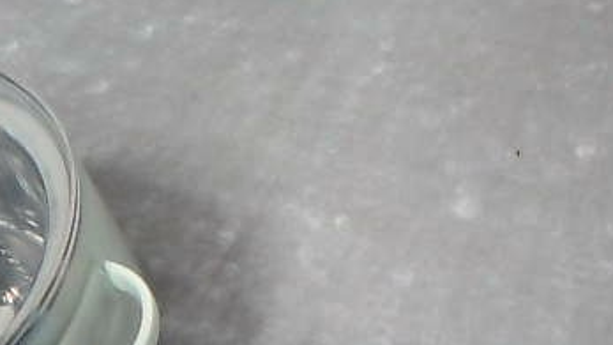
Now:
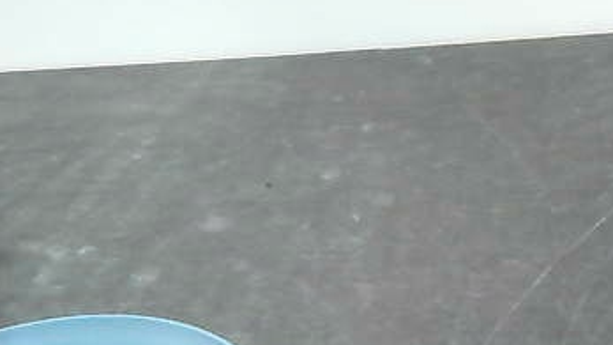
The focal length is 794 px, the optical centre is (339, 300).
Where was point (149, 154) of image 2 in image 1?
[390, 70]
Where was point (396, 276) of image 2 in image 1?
out of view
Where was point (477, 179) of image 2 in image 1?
out of view
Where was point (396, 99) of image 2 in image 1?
out of view
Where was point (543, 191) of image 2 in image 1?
out of view
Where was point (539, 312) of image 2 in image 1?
out of view
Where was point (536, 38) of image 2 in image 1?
out of view
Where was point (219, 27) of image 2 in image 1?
out of view
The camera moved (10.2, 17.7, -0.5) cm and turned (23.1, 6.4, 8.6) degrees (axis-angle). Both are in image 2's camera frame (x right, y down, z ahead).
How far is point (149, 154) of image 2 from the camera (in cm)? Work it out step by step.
In image 1: (390, 70)
Lens distortion: small
With the camera's turn undone = (390, 70) rotated by (-23.1, -6.4, -8.6) degrees = (290, 398)
Disparity in y = 398 - 154 = 244 px
Pixels from centre = 398 - 300 = 98 px
Depth = (focal length * move down - pixels from centre * move ahead) / disparity = (794 * 17.7 - 98 * (-0.5)) / 244 = (14053.8 - (-49)) / 244 = 14102.8 / 244 = 57.8 cm
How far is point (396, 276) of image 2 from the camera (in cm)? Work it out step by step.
In image 1: out of view, so can't triangulate
Depth by eye ≈ 40.7 cm
